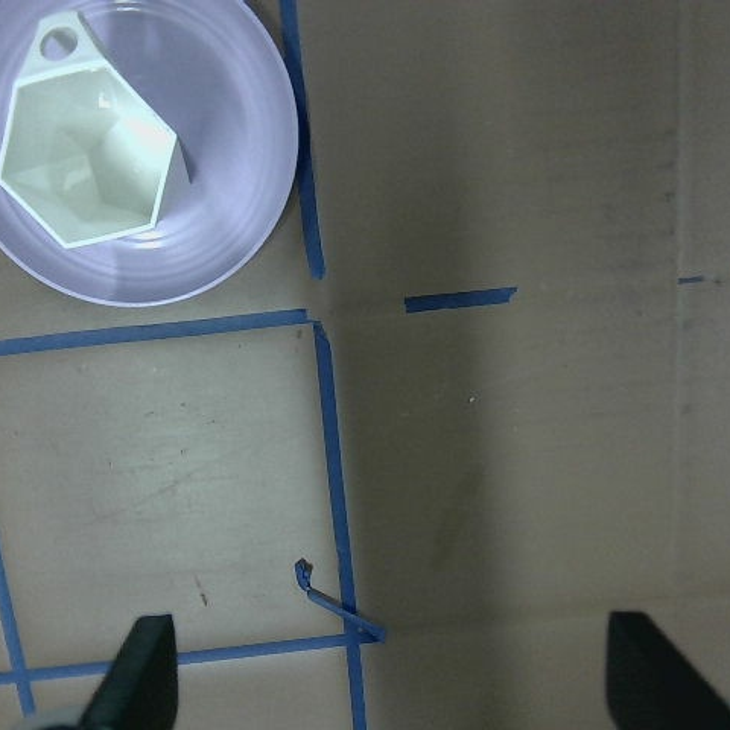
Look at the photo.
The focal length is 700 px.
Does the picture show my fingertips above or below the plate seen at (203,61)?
below

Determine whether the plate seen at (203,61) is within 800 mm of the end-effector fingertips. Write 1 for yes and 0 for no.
1

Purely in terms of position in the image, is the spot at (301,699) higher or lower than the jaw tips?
lower

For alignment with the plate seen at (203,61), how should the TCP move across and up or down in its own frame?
left 94 mm and up 211 mm

